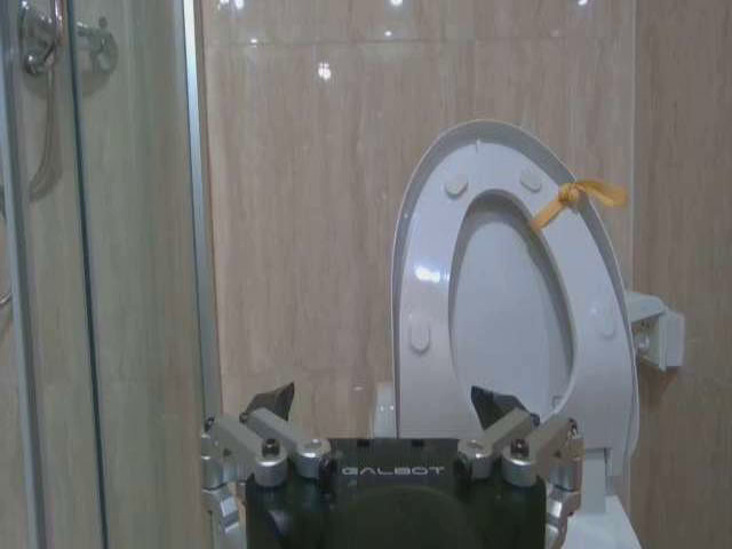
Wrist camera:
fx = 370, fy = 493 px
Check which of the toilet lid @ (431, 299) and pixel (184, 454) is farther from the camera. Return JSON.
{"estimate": "pixel (184, 454)"}
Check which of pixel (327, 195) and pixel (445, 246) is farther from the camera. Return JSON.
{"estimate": "pixel (327, 195)"}
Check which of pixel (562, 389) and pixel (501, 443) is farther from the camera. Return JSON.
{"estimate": "pixel (562, 389)"}
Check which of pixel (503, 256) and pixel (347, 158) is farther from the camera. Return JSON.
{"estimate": "pixel (347, 158)"}
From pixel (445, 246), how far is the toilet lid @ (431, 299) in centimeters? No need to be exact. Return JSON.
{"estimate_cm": 7}
